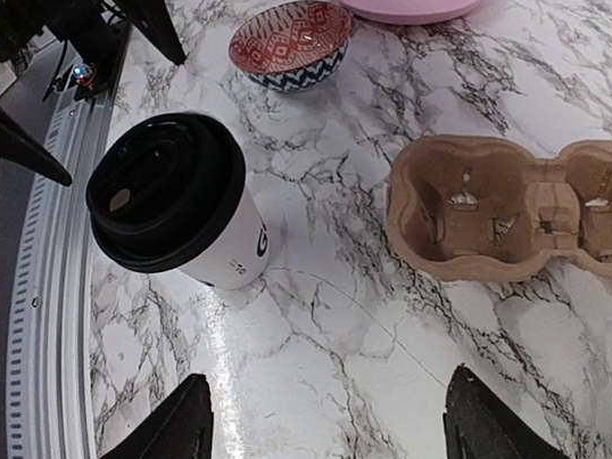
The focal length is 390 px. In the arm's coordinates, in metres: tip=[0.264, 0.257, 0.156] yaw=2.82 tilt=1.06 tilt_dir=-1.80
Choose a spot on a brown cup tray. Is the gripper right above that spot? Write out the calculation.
Brown cup tray: pixel (482, 211)
Going straight down, the gripper lands at: (369, 414)
Error right in the image ~ 0.092 m
Error up in the image ~ 0.130 m
Image right, in the arm's axes = (cos(yaw), sin(yaw)) = (cos(2.82), sin(2.82)) = (-0.949, 0.316)
Image up, in the arm's axes = (-sin(yaw), cos(yaw)) = (-0.316, -0.949)
Move = error right * image right + error up * image up = 0.092 * (-0.949, 0.316) + 0.130 * (-0.316, -0.949) = (-0.128, -0.094) m
Target = tip + move = (0.264, 0.257) + (-0.128, -0.094) = (0.136, 0.163) m
Length of the move = sqrt((-0.128)**2 + (-0.094)**2) = 0.159 m
Lined up (within 0.02 m)? 0.159 >= 0.02, so no
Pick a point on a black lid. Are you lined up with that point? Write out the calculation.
Black lid: pixel (166, 187)
Going straight down, the gripper lands at: (369, 414)
Error right in the image ~ -0.076 m
Error up in the image ~ 0.090 m
Image right, in the arm's axes = (cos(yaw), sin(yaw)) = (cos(2.82), sin(2.82)) = (-0.949, 0.316)
Image up, in the arm's axes = (-sin(yaw), cos(yaw)) = (-0.316, -0.949)
Move = error right * image right + error up * image up = -0.076 * (-0.949, 0.316) + 0.090 * (-0.316, -0.949) = (0.044, -0.109) m
Target = tip + move = (0.264, 0.257) + (0.044, -0.109) = (0.308, 0.148) m
Length of the move = sqrt(0.044**2 + (-0.109)**2) = 0.118 m
Lined up (within 0.02 m)? 0.118 >= 0.02, so no
